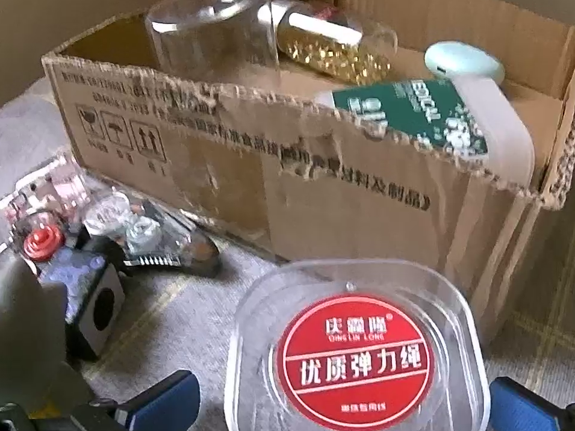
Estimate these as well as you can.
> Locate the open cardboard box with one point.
(348, 186)
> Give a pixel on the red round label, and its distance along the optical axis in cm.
(357, 384), 12 centimetres
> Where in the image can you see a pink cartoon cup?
not in this picture
